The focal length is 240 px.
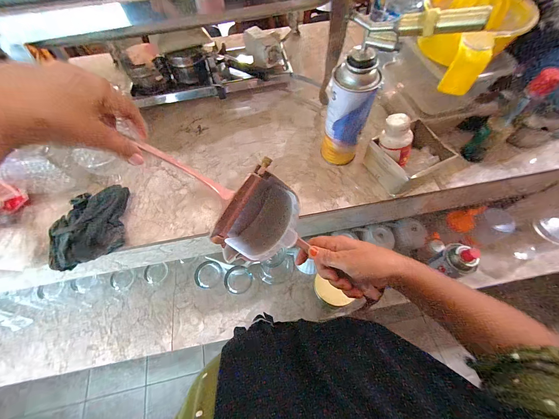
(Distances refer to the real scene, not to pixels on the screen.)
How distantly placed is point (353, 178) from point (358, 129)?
9.2 cm

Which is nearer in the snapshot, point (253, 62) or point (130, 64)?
point (130, 64)

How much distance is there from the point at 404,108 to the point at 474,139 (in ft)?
0.440

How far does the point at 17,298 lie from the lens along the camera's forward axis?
0.562 meters

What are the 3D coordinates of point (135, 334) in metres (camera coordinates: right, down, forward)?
(-0.361, 0.315, 0.599)

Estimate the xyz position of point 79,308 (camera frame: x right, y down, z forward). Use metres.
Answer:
(-0.536, 0.264, 0.637)

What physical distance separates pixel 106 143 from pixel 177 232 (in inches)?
8.20

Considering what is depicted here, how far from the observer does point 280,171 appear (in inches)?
17.62

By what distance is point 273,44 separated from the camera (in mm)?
516

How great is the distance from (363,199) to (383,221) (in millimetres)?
273

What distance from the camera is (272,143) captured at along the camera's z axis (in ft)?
1.581

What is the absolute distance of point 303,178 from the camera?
44.3 cm

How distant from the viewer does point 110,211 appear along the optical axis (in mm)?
410

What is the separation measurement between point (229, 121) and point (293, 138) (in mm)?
147

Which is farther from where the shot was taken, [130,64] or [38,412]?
[38,412]

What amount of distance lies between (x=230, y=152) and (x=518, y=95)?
47.4 cm

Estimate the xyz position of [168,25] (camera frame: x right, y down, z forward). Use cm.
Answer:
(-22.4, -37.1, 48.1)

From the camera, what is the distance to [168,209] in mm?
425

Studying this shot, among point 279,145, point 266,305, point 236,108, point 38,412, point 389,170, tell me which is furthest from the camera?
point 38,412

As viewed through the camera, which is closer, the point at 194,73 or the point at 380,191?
the point at 380,191

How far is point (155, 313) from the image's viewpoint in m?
0.621

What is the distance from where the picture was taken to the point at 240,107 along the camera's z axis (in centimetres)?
52.9

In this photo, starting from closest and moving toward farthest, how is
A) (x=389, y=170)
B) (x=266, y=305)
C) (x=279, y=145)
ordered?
(x=389, y=170), (x=279, y=145), (x=266, y=305)
